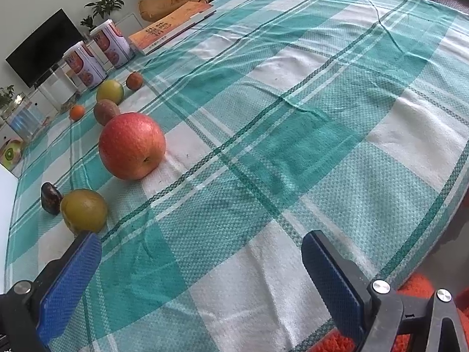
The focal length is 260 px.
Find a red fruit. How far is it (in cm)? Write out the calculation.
Pixel: (132, 142)
Endpoints: (132, 112), (132, 179)
Apparent span = 179 - 112 = 67 px
Physical span: about 6.4 cm
Depth = focal length * physical span / apparent span = 260 * 6.4 / 67 = 24.8 cm
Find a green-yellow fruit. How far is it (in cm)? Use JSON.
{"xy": [83, 208], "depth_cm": 22.3}
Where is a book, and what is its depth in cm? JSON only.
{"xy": [153, 36], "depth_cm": 55.9}
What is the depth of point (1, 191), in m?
0.401
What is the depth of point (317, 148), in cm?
18.7
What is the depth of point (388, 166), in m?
0.147
